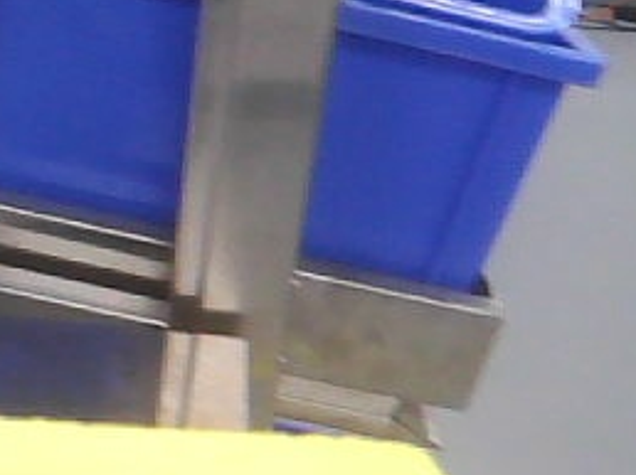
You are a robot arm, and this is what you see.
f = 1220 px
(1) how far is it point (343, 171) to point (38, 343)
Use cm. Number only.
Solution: 20.5
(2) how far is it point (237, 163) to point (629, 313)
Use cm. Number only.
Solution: 196.2
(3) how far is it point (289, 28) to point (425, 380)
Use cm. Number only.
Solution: 23.7
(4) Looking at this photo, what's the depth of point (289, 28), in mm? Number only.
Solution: 597
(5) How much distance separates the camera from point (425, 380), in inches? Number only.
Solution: 28.6
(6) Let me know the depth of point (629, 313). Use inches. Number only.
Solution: 97.2
